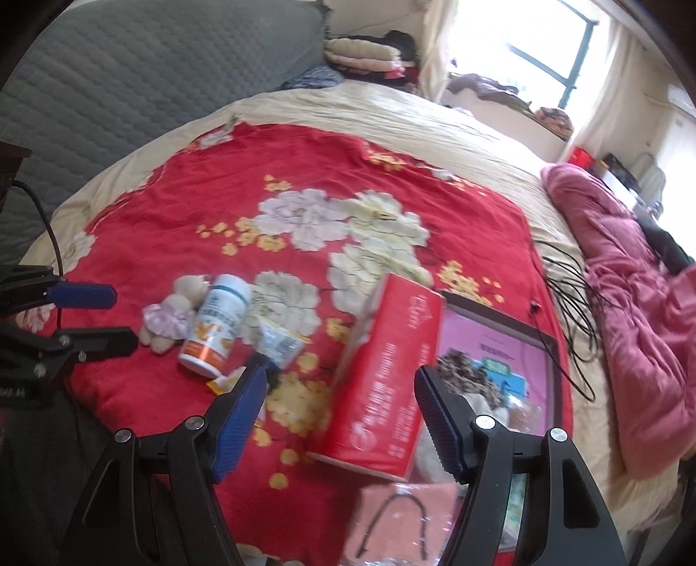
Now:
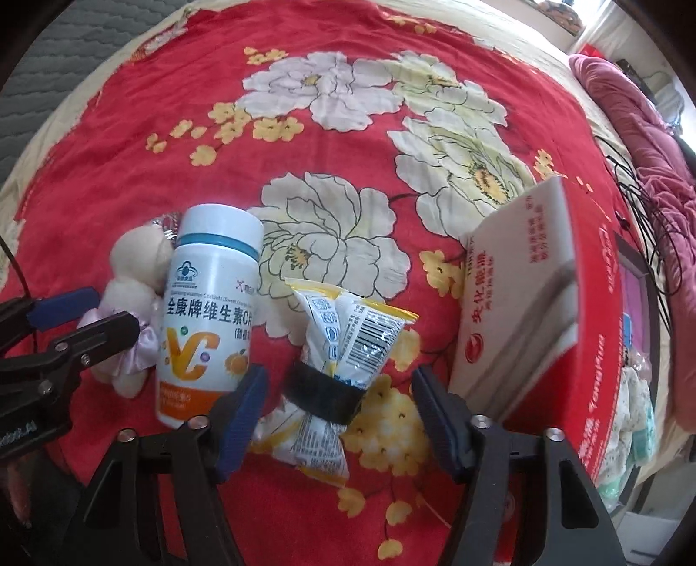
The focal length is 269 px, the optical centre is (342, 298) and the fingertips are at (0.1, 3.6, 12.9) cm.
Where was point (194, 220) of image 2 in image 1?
[221, 280]
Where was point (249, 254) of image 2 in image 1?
[243, 301]
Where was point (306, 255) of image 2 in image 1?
[270, 311]
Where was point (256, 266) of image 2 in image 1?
[245, 308]
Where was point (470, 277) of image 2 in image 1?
[351, 332]
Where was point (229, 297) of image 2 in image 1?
[230, 314]
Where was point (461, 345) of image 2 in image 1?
[338, 364]
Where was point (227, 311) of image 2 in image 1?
[228, 319]
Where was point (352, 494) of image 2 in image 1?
[263, 434]
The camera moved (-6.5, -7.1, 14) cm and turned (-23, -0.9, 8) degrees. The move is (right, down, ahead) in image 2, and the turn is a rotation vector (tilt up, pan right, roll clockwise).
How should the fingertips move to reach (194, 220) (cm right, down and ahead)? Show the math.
Same point in image 1: (221, 280)
Lens distortion: too large to triangulate
Estimated depth ≈ 11.2 cm
Right of the camera ≈ -7.2 cm
Down from the camera ≈ -3.8 cm
From the fingertips = (right, down, depth) − fingertips = (-7.2, -3.8, 11.2) − (0.1, 3.6, 12.9) = (-7.3, -7.4, -1.7) cm
Between the fingers? no
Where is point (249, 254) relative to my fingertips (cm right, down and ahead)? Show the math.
Same point in image 1: (243, 301)
Lens distortion: too large to triangulate
Estimated depth ≈ 12.4 cm
Right of the camera ≈ -4.5 cm
Down from the camera ≈ -2.1 cm
From the fingertips = (right, down, depth) − fingertips = (-4.5, -2.1, 12.4) − (0.1, 3.6, 12.9) = (-4.6, -5.7, -0.5) cm
Between the fingers? no
